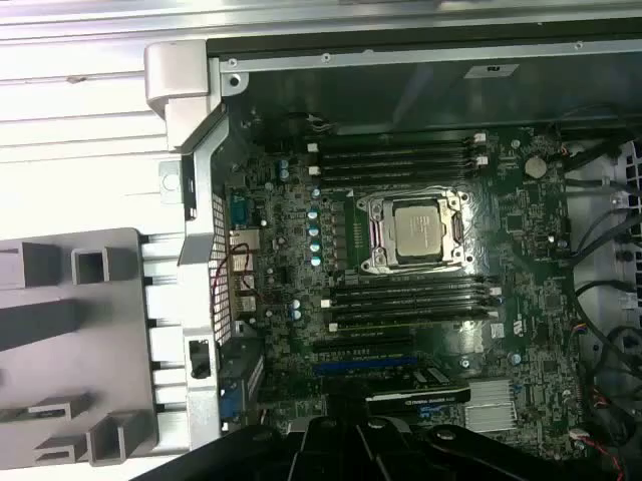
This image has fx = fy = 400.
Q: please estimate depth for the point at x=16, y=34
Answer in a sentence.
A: Along the camera's viewing axis, the point at x=16, y=34 is 37.7 cm out.
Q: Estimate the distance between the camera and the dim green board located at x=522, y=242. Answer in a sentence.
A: The scene depth at the dim green board located at x=522, y=242 is 36.1 cm.
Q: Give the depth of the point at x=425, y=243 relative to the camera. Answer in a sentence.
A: The point at x=425, y=243 appears at a camera distance of 35.2 cm.
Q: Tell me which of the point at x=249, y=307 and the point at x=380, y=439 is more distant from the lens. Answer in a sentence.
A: Of the point at x=249, y=307 and the point at x=380, y=439, the camera is farther from the point at x=249, y=307.
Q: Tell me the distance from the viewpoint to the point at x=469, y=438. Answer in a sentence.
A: From the lens, the point at x=469, y=438 is about 11.2 cm away.
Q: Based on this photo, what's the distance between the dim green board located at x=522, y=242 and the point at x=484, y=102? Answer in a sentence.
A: The dim green board located at x=522, y=242 and the point at x=484, y=102 are 13.4 cm apart.
